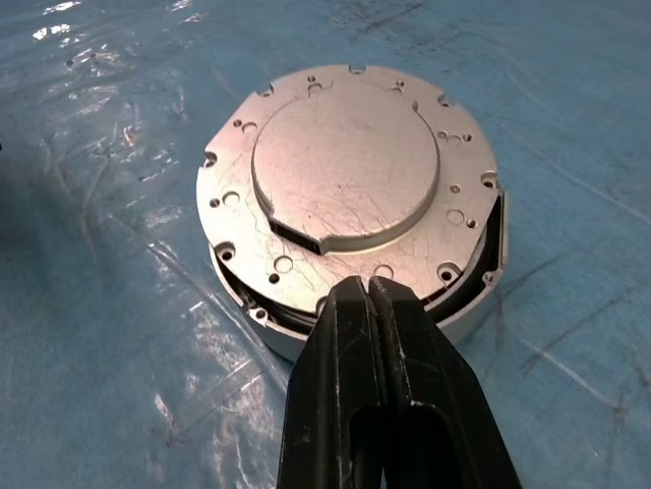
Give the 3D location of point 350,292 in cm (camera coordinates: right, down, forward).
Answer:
(0.7, 1.1, 9.5)

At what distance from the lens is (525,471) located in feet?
0.355

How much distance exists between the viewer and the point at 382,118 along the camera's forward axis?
124 mm

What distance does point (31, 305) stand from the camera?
162 mm

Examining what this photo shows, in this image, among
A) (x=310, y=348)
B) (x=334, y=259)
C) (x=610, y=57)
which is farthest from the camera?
(x=610, y=57)

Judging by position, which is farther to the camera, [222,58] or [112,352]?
[222,58]

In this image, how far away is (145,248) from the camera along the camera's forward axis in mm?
173

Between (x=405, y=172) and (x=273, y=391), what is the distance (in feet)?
0.261

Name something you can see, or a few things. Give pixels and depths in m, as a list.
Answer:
- motor housing (467, 313): 0.108 m
- lid (347, 173): 0.114 m

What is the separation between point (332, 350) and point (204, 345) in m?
0.087

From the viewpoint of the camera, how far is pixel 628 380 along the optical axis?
0.388 ft

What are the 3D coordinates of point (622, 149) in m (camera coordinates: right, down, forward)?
(0.130, -0.043, 0.174)

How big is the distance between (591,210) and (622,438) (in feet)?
0.278

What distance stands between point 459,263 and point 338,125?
0.055 meters

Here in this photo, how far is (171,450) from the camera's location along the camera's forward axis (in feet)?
0.399

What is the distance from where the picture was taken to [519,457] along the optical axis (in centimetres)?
11.0

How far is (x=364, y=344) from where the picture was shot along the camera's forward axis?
68mm

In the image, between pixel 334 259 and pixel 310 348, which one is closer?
pixel 310 348
